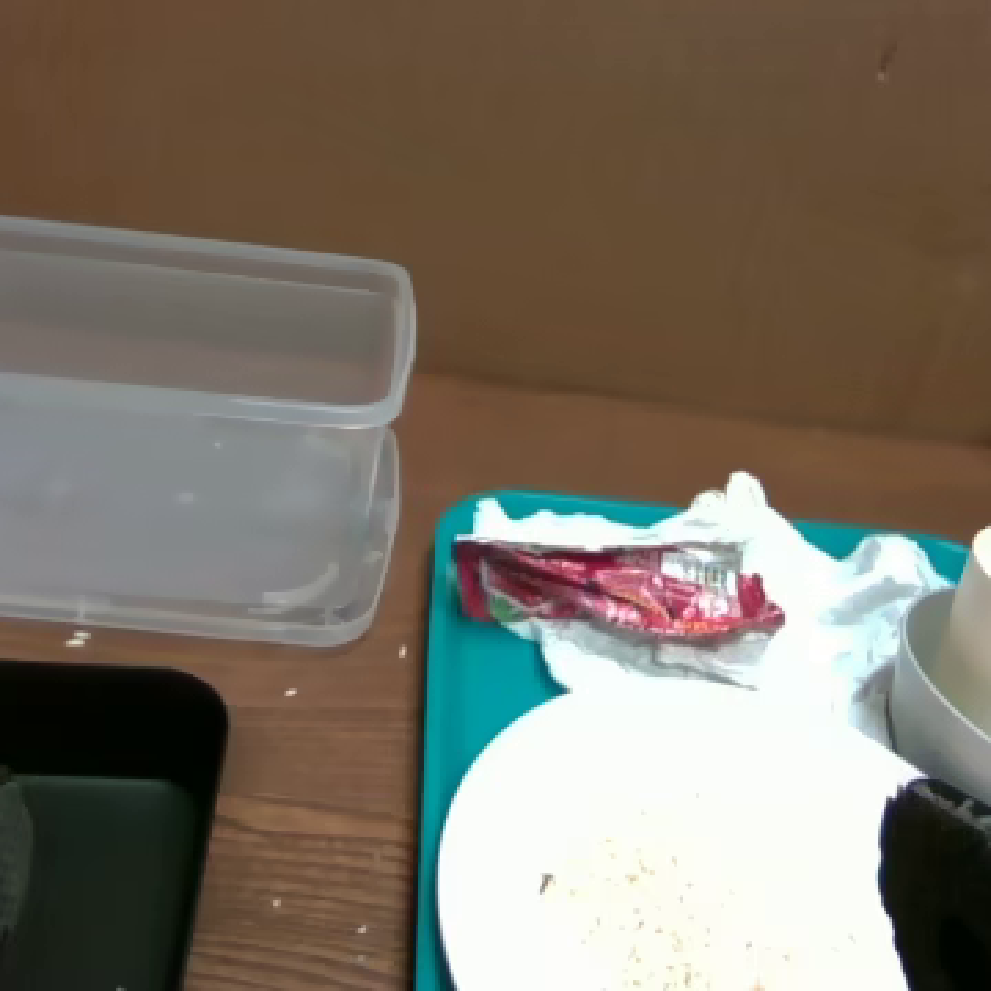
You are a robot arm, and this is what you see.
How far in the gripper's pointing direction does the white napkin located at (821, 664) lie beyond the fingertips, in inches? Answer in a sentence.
The forward offset of the white napkin from the gripper's fingertips along the tool axis is 9.5 inches.
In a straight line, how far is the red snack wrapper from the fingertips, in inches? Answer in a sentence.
The separation between the fingertips and the red snack wrapper measures 11.4 inches.
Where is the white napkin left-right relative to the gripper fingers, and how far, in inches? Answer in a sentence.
The TCP must translate sideways to align with the white napkin, by 6.1 inches right.
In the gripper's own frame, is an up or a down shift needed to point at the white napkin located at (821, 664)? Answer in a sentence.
In the end effector's frame, pointing straight at the white napkin located at (821, 664) requires the gripper to move down.
